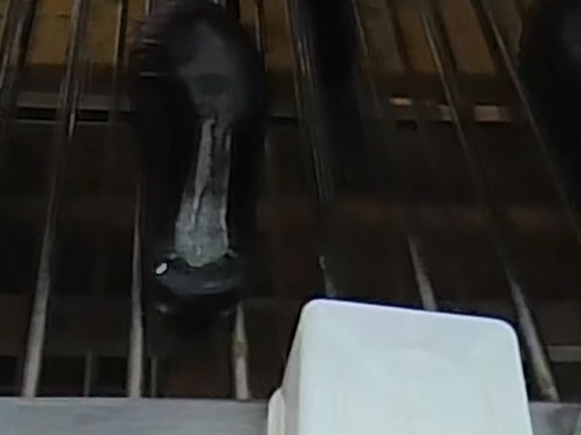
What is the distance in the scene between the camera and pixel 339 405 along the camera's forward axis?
0.346 meters

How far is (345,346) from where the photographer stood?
36.4 centimetres

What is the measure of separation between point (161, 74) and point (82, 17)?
0.200 m

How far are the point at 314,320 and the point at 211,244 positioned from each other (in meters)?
0.158

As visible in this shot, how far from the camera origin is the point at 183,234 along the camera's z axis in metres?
0.516

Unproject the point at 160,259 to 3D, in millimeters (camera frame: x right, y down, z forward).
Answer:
(-81, 26, 503)

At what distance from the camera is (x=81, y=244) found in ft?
2.693

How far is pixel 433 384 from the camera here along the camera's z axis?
0.356 m

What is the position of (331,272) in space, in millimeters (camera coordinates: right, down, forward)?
(26, 37, 570)

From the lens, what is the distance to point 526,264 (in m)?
0.920

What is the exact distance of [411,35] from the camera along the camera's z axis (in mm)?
1170

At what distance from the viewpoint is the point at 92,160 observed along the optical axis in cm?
87.4

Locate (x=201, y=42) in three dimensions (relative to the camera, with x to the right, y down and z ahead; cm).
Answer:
(-6.7, -13.0, 61.5)

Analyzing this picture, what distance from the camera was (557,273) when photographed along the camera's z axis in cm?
89.9

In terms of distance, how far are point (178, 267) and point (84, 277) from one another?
13.43 inches
